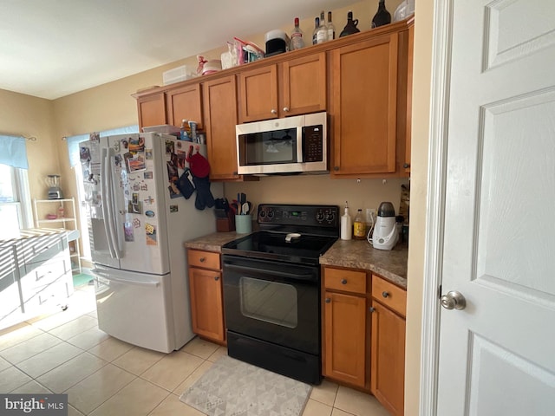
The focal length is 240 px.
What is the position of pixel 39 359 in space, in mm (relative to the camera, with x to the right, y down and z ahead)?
(-1929, 1226, 1944)

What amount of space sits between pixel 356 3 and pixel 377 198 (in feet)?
4.85

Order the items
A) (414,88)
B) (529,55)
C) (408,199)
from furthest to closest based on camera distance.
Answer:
1. (408,199)
2. (414,88)
3. (529,55)

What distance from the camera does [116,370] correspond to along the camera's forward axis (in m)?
1.79

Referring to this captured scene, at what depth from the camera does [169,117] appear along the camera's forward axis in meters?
2.26

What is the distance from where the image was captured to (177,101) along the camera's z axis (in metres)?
2.21

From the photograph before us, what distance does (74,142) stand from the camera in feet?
11.1

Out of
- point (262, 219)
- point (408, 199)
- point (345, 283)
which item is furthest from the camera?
point (262, 219)

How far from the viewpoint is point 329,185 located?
2.03 m

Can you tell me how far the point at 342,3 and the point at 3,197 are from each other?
4.48m

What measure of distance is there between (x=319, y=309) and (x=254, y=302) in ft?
1.60

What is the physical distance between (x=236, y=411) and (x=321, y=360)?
59 centimetres

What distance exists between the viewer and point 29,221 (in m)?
3.29

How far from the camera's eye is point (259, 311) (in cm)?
172

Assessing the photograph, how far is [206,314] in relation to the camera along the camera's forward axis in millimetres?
1984

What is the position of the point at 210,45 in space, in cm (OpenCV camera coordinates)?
(-65, -157, 232)

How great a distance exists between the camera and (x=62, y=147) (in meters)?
3.59

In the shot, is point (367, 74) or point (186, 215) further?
point (186, 215)

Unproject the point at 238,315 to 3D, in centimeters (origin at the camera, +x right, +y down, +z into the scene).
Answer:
(-29, 80, 178)

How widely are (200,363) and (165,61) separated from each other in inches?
116

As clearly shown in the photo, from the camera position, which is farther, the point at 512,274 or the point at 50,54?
the point at 50,54

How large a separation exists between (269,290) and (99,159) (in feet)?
5.50

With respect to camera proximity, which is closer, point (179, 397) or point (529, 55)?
point (529, 55)
